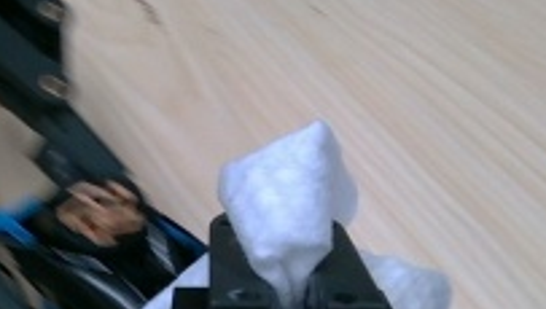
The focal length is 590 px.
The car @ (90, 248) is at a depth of 125 millimeters.
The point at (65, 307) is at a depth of 130 millimeters.
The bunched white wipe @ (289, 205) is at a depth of 90 millimeters.
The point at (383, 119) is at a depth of 263 millimeters.
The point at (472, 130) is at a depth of 263 millimeters.
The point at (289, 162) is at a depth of 95 millimeters.
